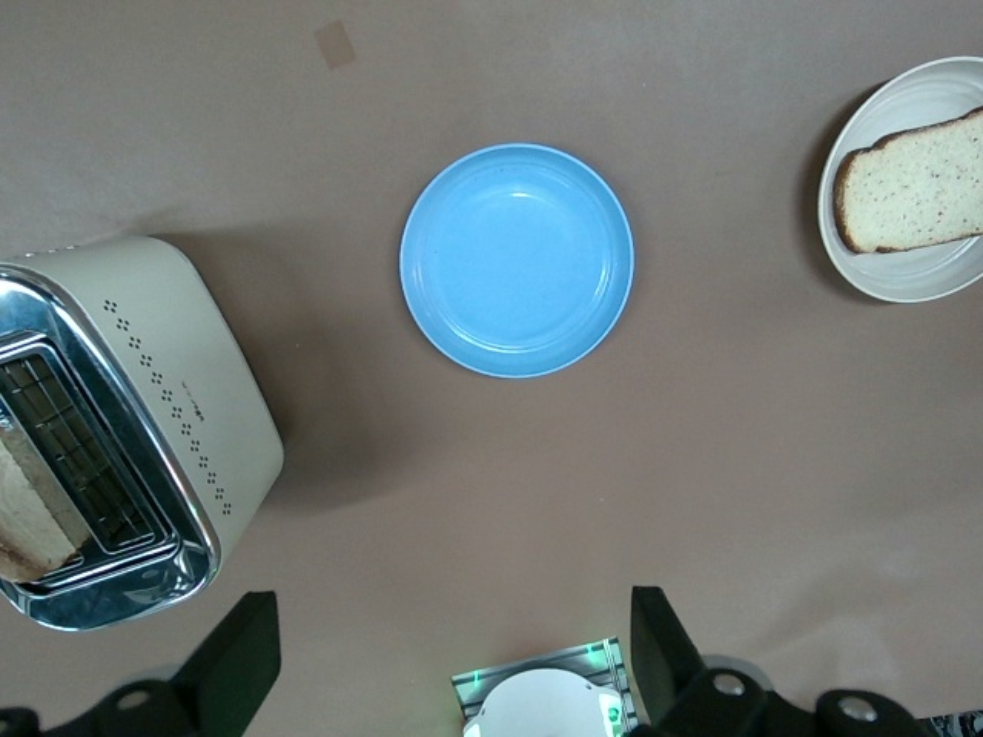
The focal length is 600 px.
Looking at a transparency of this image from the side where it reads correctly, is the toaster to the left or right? Left.
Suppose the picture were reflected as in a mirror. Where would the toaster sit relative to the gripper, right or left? Right.
